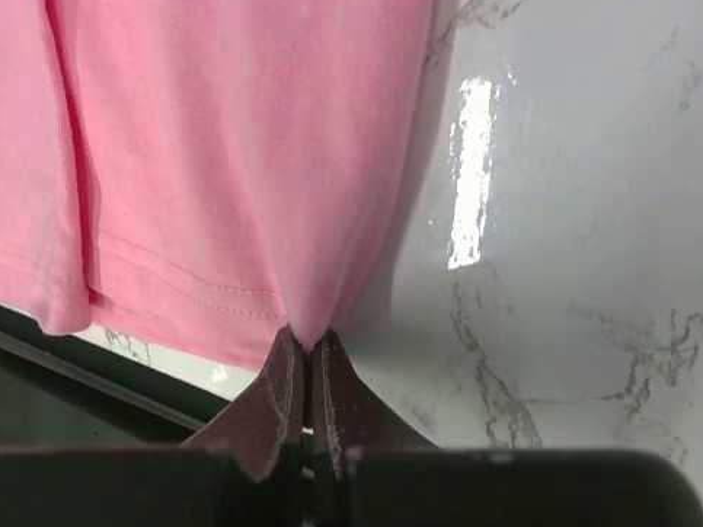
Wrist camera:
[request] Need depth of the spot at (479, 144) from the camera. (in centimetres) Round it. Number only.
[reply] 12
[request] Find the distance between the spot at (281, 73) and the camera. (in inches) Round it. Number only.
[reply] 5
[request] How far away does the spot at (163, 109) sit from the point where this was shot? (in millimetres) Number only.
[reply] 157
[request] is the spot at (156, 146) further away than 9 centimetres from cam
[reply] Yes.
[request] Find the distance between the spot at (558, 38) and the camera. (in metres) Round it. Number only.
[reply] 0.11
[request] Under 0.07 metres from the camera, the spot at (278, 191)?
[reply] No.
